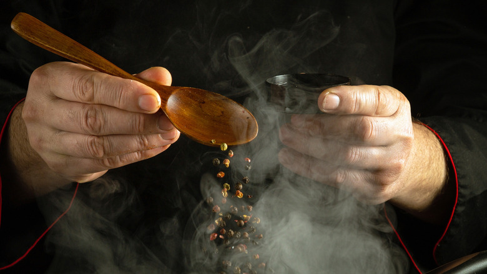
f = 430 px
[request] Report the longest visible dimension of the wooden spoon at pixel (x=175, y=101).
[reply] 20.0 centimetres
